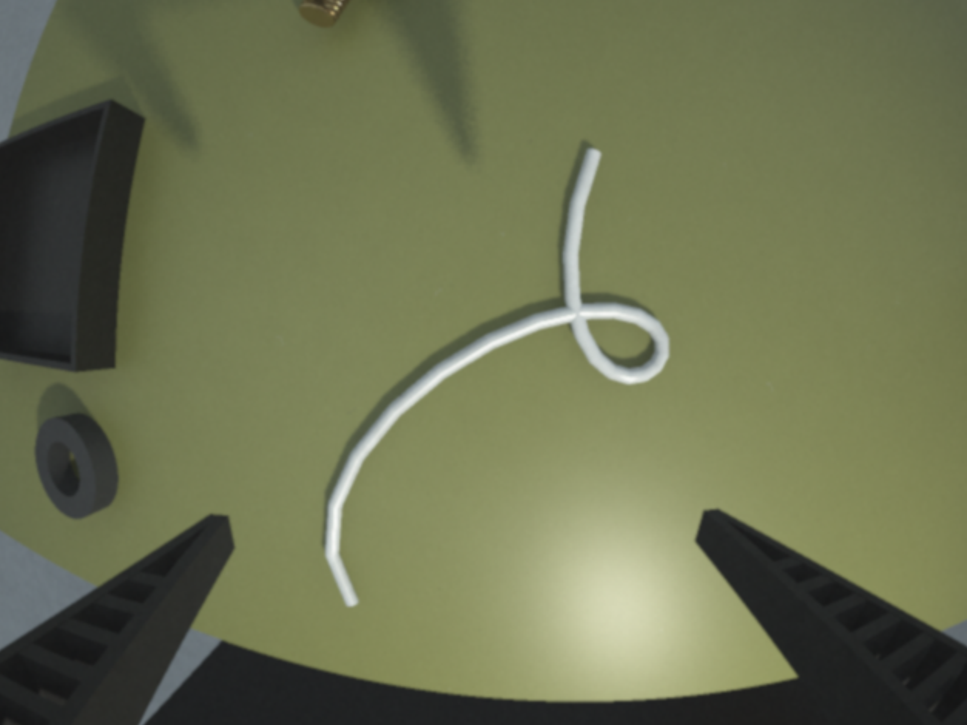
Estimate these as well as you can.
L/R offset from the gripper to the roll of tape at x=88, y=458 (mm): left: 185
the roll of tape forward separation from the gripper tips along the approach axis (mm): 111
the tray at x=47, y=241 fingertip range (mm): 295
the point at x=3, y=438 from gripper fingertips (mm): 348
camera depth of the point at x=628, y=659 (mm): 180
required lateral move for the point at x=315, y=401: left
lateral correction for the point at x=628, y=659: right
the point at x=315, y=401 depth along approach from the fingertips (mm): 117
